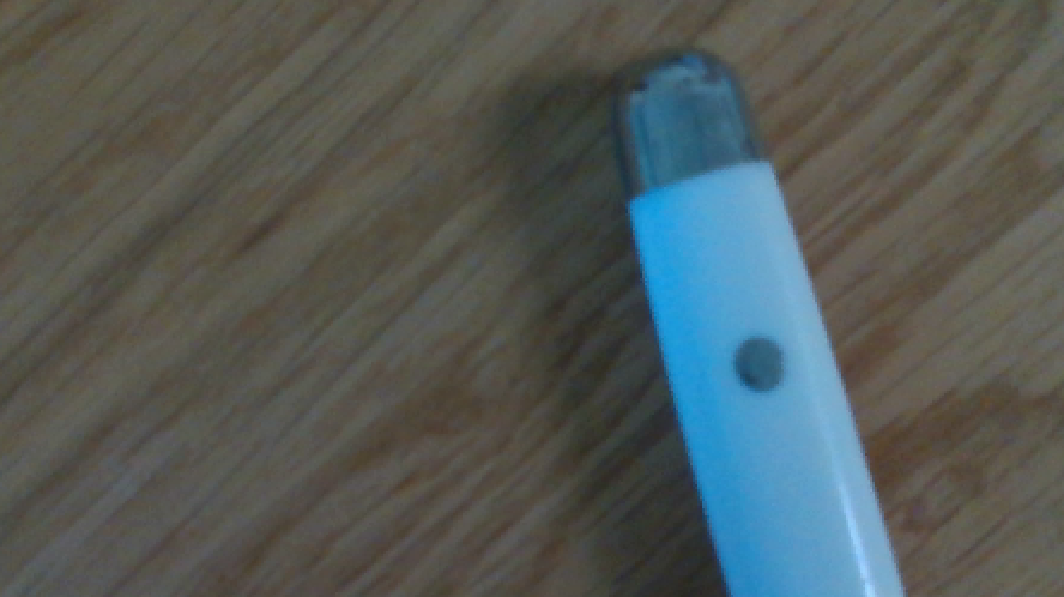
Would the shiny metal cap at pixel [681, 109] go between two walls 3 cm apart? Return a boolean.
true
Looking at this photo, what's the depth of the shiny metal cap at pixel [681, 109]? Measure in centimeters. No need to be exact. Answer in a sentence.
It's 14 cm away.
